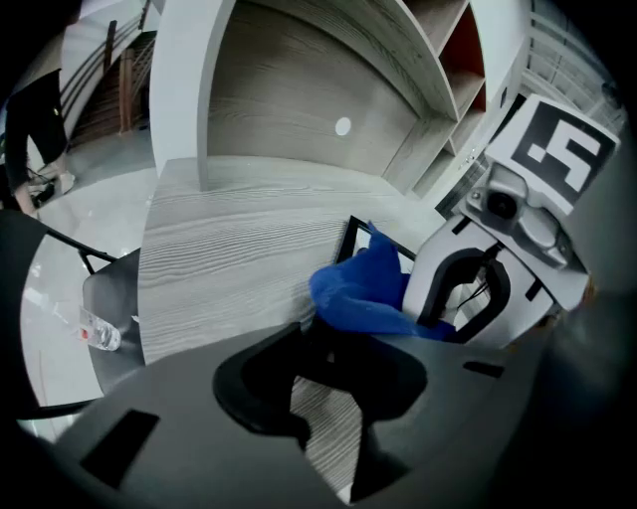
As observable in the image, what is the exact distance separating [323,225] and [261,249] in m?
0.094

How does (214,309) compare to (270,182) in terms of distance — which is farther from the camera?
(270,182)

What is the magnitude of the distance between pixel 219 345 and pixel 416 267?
15.5cm

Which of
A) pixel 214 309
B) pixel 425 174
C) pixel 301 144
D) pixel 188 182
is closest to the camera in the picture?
pixel 214 309

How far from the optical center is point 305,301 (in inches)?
4.97

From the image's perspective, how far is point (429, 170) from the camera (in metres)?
0.573

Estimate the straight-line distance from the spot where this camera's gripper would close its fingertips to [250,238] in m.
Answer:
0.110

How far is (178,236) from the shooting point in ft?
0.384

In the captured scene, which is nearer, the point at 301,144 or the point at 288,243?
the point at 288,243

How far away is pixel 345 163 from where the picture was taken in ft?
1.393

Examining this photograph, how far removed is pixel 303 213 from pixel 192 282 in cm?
15.4

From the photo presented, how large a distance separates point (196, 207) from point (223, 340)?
15.1cm

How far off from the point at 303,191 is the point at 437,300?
0.774ft

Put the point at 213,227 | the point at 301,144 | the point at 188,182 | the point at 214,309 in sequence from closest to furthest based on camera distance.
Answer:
the point at 214,309
the point at 213,227
the point at 188,182
the point at 301,144

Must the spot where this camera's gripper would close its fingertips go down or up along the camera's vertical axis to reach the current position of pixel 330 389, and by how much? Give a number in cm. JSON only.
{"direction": "down", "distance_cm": 5.5}

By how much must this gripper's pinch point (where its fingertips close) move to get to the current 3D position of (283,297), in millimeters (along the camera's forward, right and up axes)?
(12, -36, 15)

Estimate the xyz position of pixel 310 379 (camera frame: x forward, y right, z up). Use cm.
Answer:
(9.5, -0.5, -9.8)

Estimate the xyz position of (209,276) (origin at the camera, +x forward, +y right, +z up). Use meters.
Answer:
(0.109, -0.089, -0.021)

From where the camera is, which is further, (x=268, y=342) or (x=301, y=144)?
(x=301, y=144)

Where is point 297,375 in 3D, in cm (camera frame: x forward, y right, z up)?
(9.4, -1.5, -9.3)

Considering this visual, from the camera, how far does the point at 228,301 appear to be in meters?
0.104

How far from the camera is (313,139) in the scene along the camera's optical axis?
1.033 feet

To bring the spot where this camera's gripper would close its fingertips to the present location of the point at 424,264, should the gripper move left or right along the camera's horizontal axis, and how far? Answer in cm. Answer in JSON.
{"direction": "right", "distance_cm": 7.4}

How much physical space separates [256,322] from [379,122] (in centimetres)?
55.1

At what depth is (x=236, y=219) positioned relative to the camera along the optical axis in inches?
6.16

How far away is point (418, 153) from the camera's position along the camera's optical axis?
41.4cm

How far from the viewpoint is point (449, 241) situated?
9.0 centimetres
